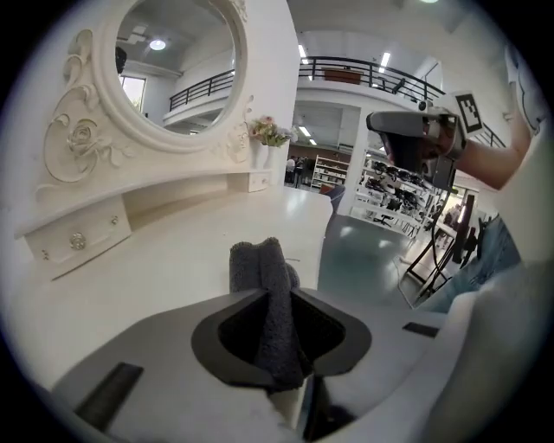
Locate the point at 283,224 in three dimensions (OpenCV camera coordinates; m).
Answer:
(0.014, 0.004, 0.294)

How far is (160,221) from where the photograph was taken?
0.220 m

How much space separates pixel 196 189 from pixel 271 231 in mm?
308

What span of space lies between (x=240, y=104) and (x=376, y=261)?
6.896 feet

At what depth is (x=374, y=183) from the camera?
2580mm

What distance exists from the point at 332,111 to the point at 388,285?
3.926 metres

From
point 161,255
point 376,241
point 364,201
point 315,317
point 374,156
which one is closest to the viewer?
point 315,317

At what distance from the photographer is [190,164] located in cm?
33.5

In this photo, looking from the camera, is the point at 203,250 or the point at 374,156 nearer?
the point at 203,250

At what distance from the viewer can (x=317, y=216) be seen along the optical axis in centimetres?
37.1

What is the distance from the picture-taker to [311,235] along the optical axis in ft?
0.867

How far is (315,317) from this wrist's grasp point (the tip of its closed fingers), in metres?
0.043

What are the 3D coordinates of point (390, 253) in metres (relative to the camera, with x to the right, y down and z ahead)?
(1.841, 0.508, 1.693)

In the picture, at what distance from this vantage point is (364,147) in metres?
2.124

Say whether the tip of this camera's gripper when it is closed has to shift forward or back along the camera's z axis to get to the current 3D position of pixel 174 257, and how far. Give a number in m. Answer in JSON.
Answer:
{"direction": "forward", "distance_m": 0.043}

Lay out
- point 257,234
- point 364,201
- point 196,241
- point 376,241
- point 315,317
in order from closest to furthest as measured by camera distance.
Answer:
point 315,317 → point 196,241 → point 257,234 → point 376,241 → point 364,201

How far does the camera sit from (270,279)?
10.8cm

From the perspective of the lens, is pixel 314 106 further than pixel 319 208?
Yes

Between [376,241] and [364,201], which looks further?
[364,201]

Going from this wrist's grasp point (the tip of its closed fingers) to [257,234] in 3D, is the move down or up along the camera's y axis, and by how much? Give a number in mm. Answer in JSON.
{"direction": "up", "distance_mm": 32}

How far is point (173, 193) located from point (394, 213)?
14.140 ft

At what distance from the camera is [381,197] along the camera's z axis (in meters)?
2.920

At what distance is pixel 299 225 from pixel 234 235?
0.500ft

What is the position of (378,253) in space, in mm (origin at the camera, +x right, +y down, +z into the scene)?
(1536, 474, 1658)

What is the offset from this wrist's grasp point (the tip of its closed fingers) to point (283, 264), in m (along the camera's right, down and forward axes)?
(-0.002, -0.015, 0.006)

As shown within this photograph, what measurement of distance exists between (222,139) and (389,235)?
11.078ft

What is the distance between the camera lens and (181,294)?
0.110 m
